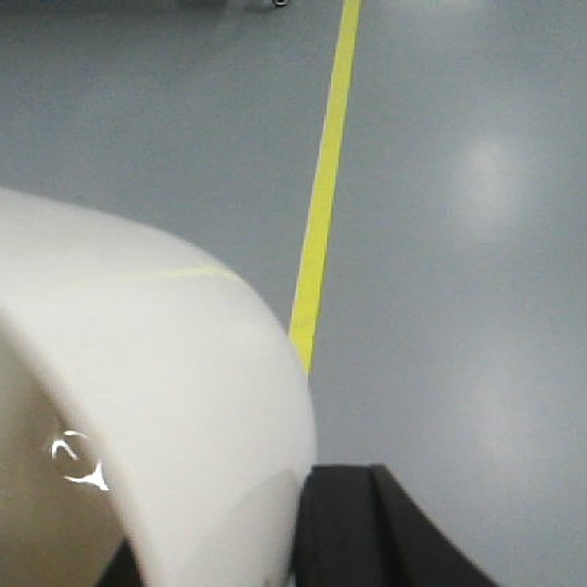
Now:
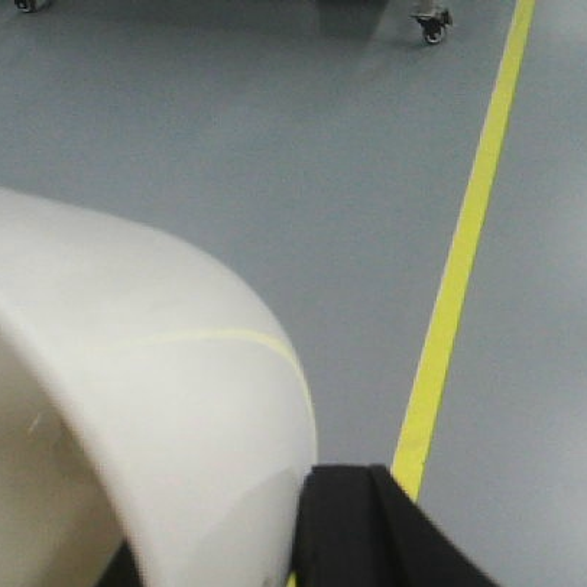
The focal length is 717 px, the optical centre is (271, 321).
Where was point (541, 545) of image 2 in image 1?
[448, 422]
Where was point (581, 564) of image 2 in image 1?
[483, 430]
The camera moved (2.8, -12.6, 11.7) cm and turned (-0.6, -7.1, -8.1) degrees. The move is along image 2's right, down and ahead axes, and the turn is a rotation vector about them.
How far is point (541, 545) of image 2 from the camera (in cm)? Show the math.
Match in image 1: (448, 422)
Lens distortion: small
Corrected for the turn = (448, 422) rotated by (0.6, 7.1, 8.1) degrees = (529, 449)
Parallax in y = 449 - 545 = -96 px
Pixels from centre = 449 - 321 = 128 px
Depth = (focal length · move down - pixels from centre · move ahead) / parallax = (717 · (-12.6) - 128 · 11.7) / (-96) = (-9034.2 - 1497.6) / (-96) = -10531.8 / (-96) = 109.7 cm
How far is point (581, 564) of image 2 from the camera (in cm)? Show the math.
Match in image 1: (483, 430)
Lens distortion: small
Corrected for the turn = (483, 430) rotated by (0.6, 7.1, 8.1) degrees = (565, 463)
Parallax in y = 463 - 564 = -101 px
Pixels from centre = 463 - 321 = 142 px
Depth = (focal length · move down - pixels from centre · move ahead) / parallax = (717 · (-12.6) - 142 · 11.7) / (-101) = (-9034.2 - 1661.4) / (-101) = -10695.6 / (-101) = 105.9 cm
